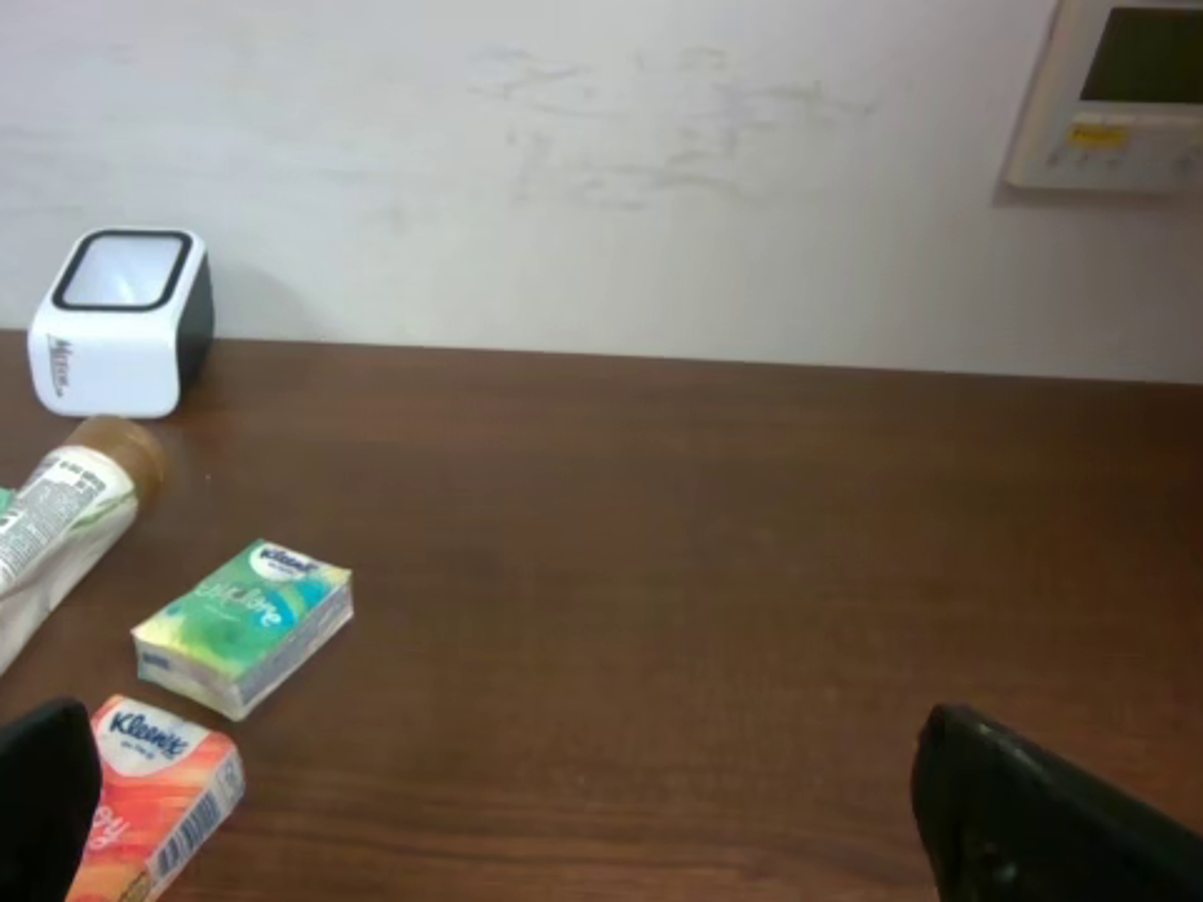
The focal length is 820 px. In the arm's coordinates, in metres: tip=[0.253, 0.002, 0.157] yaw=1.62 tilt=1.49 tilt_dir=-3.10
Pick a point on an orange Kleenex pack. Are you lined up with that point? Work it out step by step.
Orange Kleenex pack: pixel (154, 790)
Spot straight below the gripper: below the picture
Error right in the picture ≈ -0.103 m
Error up in the picture ≈ 0.103 m
Picture right, in the arm's axes = (cos(yaw), sin(yaw)) = (cos(1.62), sin(1.62)) = (-0.049, 0.999)
Picture up, in the arm's axes = (-sin(yaw), cos(yaw)) = (-0.999, -0.049)
Move = error right * picture right + error up * picture up = -0.103 * (-0.049, 0.999) + 0.103 * (-0.999, -0.049) = (-0.098, -0.108) m
New position = tip + move = (0.253, 0.002) + (-0.098, -0.108) = (0.155, -0.106) m
Length of the move = sqrt((-0.098)^2 + (-0.108)^2) = 0.146 m
Lined up (within 0.02 m)? 0.146 >= 0.02, so no
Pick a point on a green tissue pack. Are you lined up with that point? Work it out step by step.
Green tissue pack: pixel (244, 625)
Spot straight below the gripper: below the picture
Error right in the picture ≈ -0.094 m
Error up in the picture ≈ 0.175 m
Picture right, in the arm's axes = (cos(yaw), sin(yaw)) = (cos(1.62), sin(1.62)) = (-0.049, 0.999)
Picture up, in the arm's axes = (-sin(yaw), cos(yaw)) = (-0.999, -0.049)
Move = error right * picture right + error up * picture up = -0.094 * (-0.049, 0.999) + 0.175 * (-0.999, -0.049) = (-0.170, -0.102) m
New position = tip + move = (0.253, 0.002) + (-0.170, -0.102) = (0.083, -0.100) m
Length of the move = sqrt((-0.170)^2 + (-0.102)^2) = 0.198 m
Lined up (within 0.02 m)? 0.198 >= 0.02, so no
